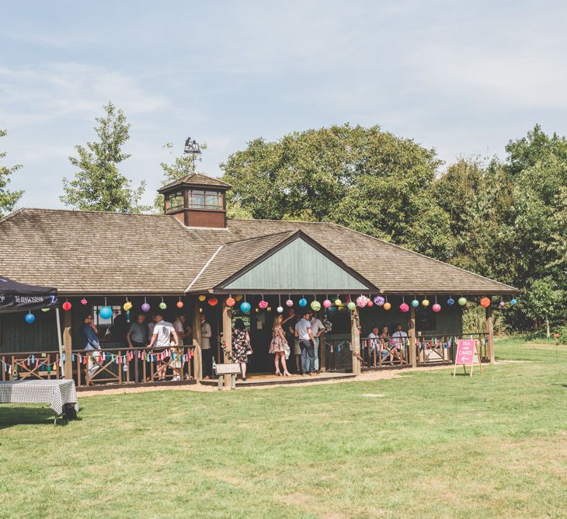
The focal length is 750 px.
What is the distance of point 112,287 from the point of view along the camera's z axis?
1977cm

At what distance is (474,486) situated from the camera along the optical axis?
805cm

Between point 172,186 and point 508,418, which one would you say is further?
point 172,186

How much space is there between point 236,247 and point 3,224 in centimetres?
688

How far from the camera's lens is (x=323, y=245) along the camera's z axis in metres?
26.5

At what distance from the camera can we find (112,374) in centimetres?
1916

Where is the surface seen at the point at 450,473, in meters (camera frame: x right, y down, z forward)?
(1.92, 2.47, 8.61)

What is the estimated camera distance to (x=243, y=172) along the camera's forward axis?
50.3 metres

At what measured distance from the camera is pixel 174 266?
22094 mm

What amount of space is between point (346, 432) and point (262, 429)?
4.67ft

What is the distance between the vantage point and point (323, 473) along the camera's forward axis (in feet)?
29.0

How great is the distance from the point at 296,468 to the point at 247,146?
45.1 m

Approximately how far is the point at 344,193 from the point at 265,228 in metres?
17.0

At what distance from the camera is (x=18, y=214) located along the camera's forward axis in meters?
23.0

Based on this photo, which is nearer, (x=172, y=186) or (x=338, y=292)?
(x=338, y=292)

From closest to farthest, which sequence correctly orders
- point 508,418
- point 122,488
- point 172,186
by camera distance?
point 122,488 → point 508,418 → point 172,186

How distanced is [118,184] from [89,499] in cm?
3596

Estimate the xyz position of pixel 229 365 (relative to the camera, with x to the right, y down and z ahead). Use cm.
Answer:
(-135, 264, 1861)

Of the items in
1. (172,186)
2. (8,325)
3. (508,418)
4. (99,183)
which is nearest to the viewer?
(508,418)

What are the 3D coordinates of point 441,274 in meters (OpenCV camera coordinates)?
(5.47, 0.52, 25.80)

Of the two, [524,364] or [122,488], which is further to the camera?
[524,364]

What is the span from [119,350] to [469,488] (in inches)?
505

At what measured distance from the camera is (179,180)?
2656cm
